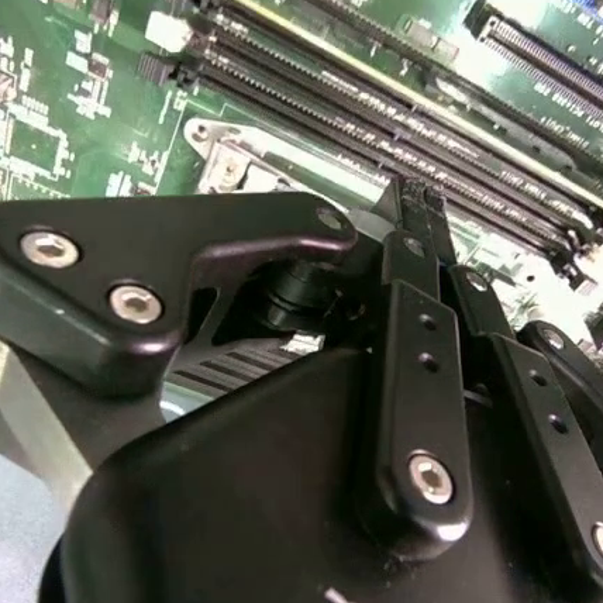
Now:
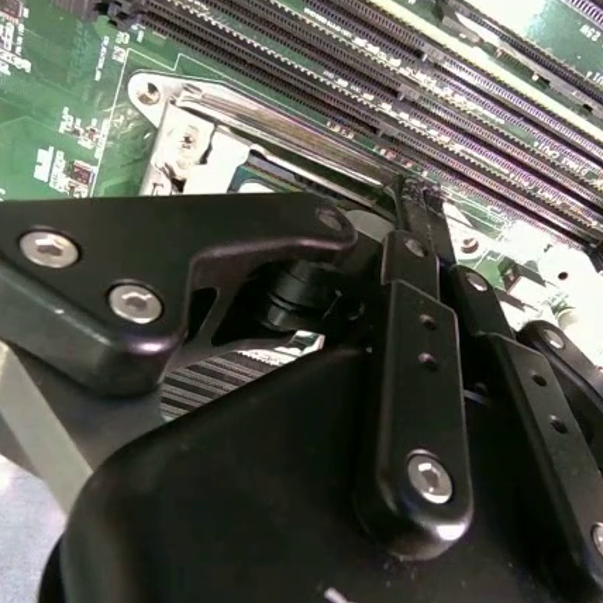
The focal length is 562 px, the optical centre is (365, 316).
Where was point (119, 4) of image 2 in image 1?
[185, 73]
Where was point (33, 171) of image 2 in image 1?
[104, 191]
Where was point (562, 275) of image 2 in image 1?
[530, 278]
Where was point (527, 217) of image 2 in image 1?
[498, 231]
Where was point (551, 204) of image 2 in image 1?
[518, 221]
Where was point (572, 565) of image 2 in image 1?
on the gripper
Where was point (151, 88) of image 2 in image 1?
[201, 129]
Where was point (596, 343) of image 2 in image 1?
hidden
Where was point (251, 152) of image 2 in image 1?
[279, 180]
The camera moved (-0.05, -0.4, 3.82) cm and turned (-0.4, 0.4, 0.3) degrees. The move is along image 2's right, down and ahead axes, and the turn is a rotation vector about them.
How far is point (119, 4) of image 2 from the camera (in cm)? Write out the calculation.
In image 1: (185, 73)
Lens distortion: small
Corrected for the turn = (185, 73) rotated by (0.4, -0.4, -0.3) degrees = (179, 69)
Shift in y = 69 - 4 = 65 px
Pixels from centre = 69 - 316 = -247 px
Depth = (focal length · move down - pixels from centre · move ahead) / shift = (562 · (-0.4) - (-247) · 3.82) / 65 = (-224.8 - (-943.54)) / 65 = 718.74 / 65 = 11.1 cm
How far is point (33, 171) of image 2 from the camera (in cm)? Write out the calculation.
In image 1: (104, 191)
Lens distortion: too large to triangulate
Depth by eye ≈ 14.7 cm
